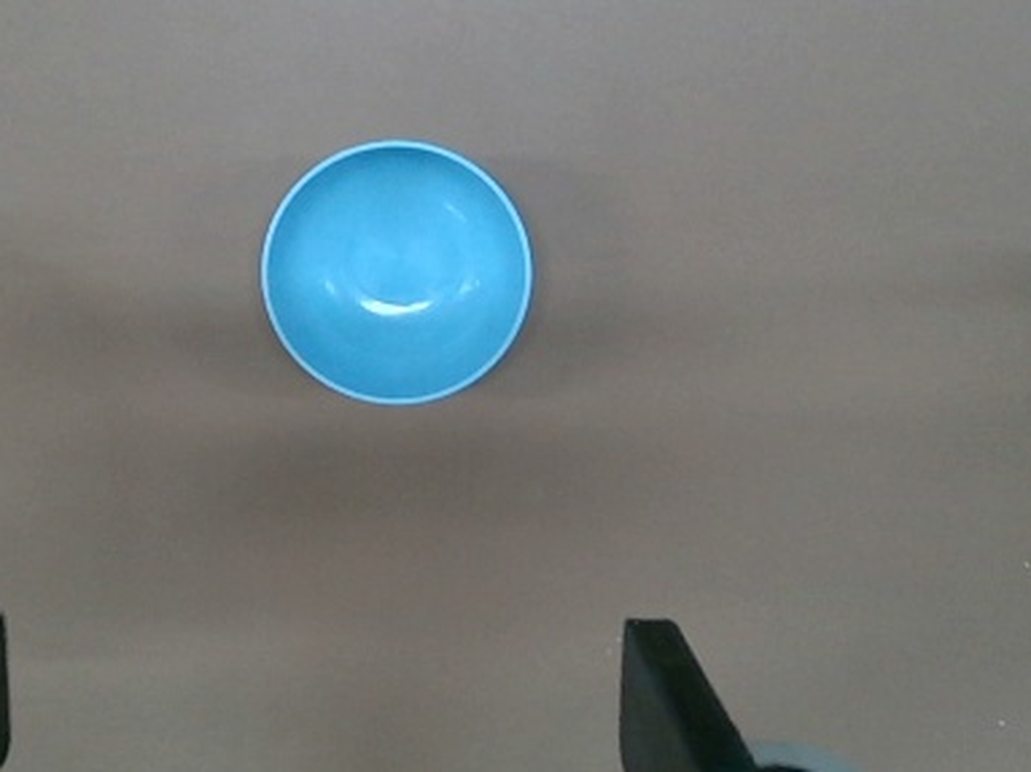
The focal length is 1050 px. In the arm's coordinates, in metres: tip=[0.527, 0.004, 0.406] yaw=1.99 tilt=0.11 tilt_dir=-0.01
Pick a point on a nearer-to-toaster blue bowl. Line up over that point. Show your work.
Nearer-to-toaster blue bowl: at (399, 275)
Where the gripper would land: (399, 225)
Offset right in the picture ≈ 0.000 m
Offset up in the picture ≈ -0.027 m
Picture right, in the arm's axes = (cos(yaw), sin(yaw)) = (cos(1.99), sin(1.99)) = (-0.407, 0.913)
Picture up, in the arm's axes = (-sin(yaw), cos(yaw)) = (-0.913, -0.407)
Move = offset right * picture right + offset up * picture up = 0.000 * (-0.407, 0.913) + (-0.027) * (-0.913, -0.407) = (0.025, 0.011) m
Goal = tip + move = (0.527, 0.004) + (0.025, 0.011) = (0.552, 0.015) m
Length of the move = sqrt(0.025^2 + 0.011^2) = 0.027 m
Lined up already (within 0.02 m)? 0.027 >= 0.02, so no
